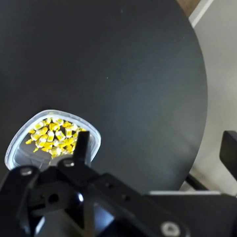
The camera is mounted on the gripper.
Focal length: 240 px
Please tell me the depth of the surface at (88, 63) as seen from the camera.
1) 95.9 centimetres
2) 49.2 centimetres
2) 49.2 centimetres
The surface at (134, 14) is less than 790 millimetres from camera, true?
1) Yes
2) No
1) Yes
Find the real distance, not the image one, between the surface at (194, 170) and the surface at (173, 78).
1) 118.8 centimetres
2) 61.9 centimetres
2) 61.9 centimetres
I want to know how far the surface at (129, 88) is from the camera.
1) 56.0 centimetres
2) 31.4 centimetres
1) 56.0 centimetres
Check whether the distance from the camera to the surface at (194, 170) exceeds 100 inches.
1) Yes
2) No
2) No
